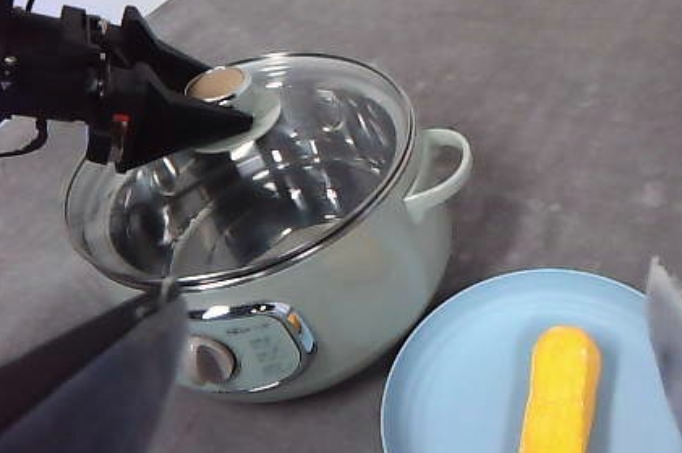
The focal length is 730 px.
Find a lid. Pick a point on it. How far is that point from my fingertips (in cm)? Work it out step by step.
Where the fingertips would meet: pixel (420, 298), depth ≈ 13.4 cm
Lid: pixel (225, 209), depth ≈ 57.0 cm
Forward = object depth - fingertip depth = 57.0 - 13.4 = 43.6 cm
Right of the fingertips ≈ -15.2 cm
Down from the fingertips ≈ 1.5 cm
Distance = √(forward² + right² + down²) = √(43.6² + (-15.2)² + 1.5²) = 46.2 cm
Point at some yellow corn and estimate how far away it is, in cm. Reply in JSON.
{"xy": [564, 358], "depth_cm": 43.3}
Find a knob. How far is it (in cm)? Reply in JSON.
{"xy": [211, 363], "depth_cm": 42.3}
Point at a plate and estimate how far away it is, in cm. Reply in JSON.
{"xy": [460, 374], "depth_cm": 48.1}
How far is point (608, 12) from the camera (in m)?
0.782
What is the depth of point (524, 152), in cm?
64.0
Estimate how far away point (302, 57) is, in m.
0.554
